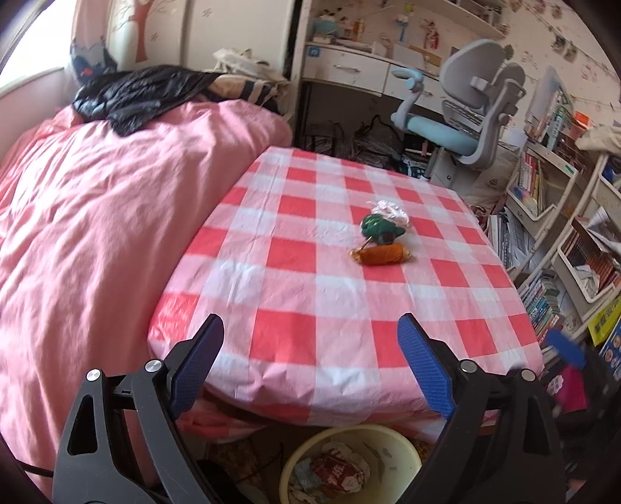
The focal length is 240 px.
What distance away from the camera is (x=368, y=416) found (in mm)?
182

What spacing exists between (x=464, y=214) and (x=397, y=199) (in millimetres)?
175

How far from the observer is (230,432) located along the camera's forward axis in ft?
0.693

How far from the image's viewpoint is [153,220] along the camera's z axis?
23.6cm

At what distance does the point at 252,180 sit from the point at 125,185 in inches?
8.38

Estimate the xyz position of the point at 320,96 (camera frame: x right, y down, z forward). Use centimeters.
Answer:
(8.2, -108.9, 141.8)

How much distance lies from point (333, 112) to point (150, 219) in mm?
1618

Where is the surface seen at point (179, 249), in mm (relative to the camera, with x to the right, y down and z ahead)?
(-148, -3, 247)

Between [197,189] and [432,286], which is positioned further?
[197,189]

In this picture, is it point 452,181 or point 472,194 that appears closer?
point 472,194

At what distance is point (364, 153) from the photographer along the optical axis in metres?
1.420

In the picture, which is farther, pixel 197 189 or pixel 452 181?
pixel 452 181

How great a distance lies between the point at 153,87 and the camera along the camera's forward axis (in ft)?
1.623

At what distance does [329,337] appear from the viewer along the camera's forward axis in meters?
0.206

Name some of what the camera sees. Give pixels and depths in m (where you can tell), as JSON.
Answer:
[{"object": "yellow bin", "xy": [399, 449]}, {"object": "green wrapper", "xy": [378, 227], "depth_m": 0.304}, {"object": "orange wrapper", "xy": [382, 254], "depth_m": 0.287}, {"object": "clear crinkled wrapper", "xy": [390, 211]}, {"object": "checkered tabletop", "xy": [294, 294], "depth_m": 0.237}, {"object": "pink bed", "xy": [97, 216]}]

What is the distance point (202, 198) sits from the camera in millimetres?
308

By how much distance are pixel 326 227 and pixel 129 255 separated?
0.252 m

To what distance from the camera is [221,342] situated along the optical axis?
4.19 inches
